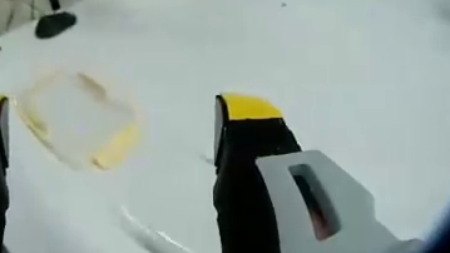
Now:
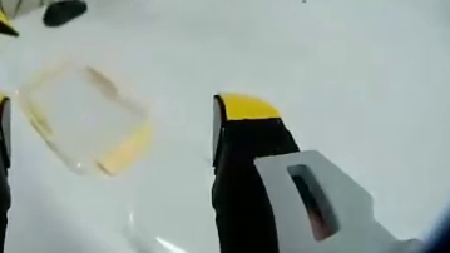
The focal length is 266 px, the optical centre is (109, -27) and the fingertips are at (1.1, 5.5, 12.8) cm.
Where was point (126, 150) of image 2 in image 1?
[116, 146]
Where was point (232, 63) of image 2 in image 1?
[218, 65]
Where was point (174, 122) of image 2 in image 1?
[163, 120]
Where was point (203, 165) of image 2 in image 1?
[202, 164]
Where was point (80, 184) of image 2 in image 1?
[76, 179]
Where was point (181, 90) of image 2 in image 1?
[170, 92]
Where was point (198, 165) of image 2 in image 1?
[192, 161]
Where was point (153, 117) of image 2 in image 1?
[143, 116]
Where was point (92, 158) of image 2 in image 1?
[86, 155]
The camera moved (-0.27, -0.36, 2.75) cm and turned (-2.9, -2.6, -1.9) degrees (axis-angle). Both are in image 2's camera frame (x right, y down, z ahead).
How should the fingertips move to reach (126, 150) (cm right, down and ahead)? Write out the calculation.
In image 1: (116, 146)
Lens distortion: large, but it mostly cancels out here
Without the rotation = (116, 146) rotated by (2.9, 2.6, 1.9) degrees = (122, 128)
Shift in y = 128 - 150 = -22 px
Pixels from centre = 128 - (-27) = 155 px
Depth = (focal length × move down - pixels from centre × move ahead) / shift = (266 × (-0.36) - 155 × 2.75) / (-22) = (-95.76 - 426.25) / (-22) = -522.01 / (-22) = 23.7 cm
Right of the camera ≈ 1.8 cm
Down from the camera ≈ 18.8 cm
From the fingertips = (right, down, depth) - fingertips = (1.8, 18.8, 23.7) - (1.1, 5.5, 12.8) = (0.7, 13.3, 10.9) cm
Is that point where the fingertips would close? no
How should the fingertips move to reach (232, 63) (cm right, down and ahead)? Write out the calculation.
In image 1: (218, 65)
Lens distortion: too large to triangulate
Depth by eye ≈ 32.7 cm
Right of the camera ≈ 17.0 cm
Down from the camera ≈ 12.5 cm
From the fingertips = (right, down, depth) - fingertips = (17.0, 12.5, 32.7) - (1.1, 5.5, 12.8) = (15.9, 7.0, 19.9) cm
Is that point where the fingertips would close? no
